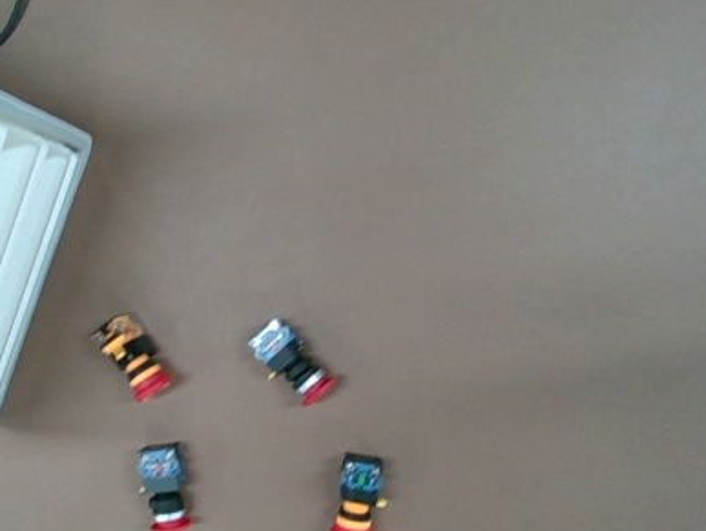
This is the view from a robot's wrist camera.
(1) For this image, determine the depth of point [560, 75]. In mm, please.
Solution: 634
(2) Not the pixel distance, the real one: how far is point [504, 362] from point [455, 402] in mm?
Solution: 55
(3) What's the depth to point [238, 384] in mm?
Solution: 628
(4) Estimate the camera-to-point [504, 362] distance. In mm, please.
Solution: 636
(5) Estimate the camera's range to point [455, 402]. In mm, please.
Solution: 635
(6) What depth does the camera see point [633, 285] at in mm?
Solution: 639
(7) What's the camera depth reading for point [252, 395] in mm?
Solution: 629
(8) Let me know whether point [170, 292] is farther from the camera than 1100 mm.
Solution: no
